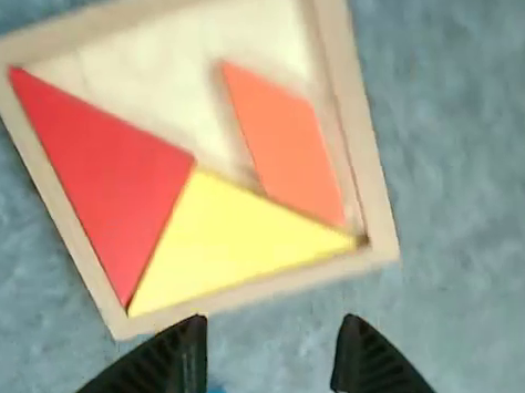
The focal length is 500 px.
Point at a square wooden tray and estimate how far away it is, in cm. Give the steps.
Pixel: (345, 115)
Edge pixels: (37, 191), (365, 96)
Apparent size = √((365 - 37)² + (191 - 96)²) = 341 px
Actual size ≈ 12.2 cm
Distance from the camera = focal length · actual size / apparent size = 500 · 12.2 / 341 = 17.9 cm
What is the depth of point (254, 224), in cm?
18.8
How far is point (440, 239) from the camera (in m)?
0.201
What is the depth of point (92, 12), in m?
0.160
